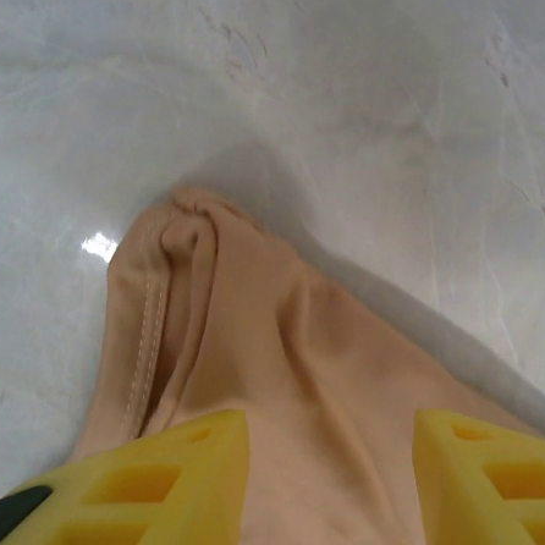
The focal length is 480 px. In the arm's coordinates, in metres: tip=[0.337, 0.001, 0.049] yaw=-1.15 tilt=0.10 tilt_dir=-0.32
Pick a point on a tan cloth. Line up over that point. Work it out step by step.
Tan cloth: at (220, 321)
Going straight down, the gripper lands at: (323, 366)
Gap right in the picture ≈ -0.023 m
Gap up in the picture ≈ 0.013 m
Picture right, in the arm's axes = (cos(yaw), sin(yaw)) = (cos(-1.15), sin(-1.15)) = (0.408, -0.913)
Picture up, in the arm's axes = (-sin(yaw), cos(yaw)) = (0.913, 0.408)
Move = gap right · picture right + gap up · picture up = -0.023 · (0.408, -0.913) + 0.013 · (0.913, 0.408) = (0.002, 0.026) m
New position = tip + move = (0.337, 0.001) + (0.002, 0.026) = (0.339, 0.027) m
Distance to move = √(0.002² + 0.026²) = 0.026 m
Lined up already (within 0.02 m)? 0.026 ≥ 0.02, so no
